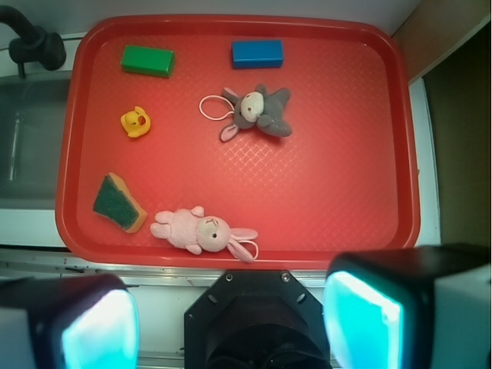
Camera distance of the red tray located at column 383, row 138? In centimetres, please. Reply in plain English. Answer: From the lens, the red tray located at column 383, row 138 is about 30.1 cm away.
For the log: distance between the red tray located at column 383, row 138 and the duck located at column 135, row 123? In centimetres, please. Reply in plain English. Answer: The actual distance between the red tray located at column 383, row 138 and the duck located at column 135, row 123 is close to 29.4 cm.
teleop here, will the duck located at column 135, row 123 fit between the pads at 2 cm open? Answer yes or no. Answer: no
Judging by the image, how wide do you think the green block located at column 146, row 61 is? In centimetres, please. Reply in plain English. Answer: The width across the green block located at column 146, row 61 works out to 3.3 cm.
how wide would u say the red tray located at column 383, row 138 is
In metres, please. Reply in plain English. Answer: The physical width of the red tray located at column 383, row 138 comes out to 0.409 m.
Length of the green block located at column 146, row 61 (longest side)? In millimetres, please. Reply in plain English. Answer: Taking its longest dimension, the green block located at column 146, row 61 measures about 64 mm.
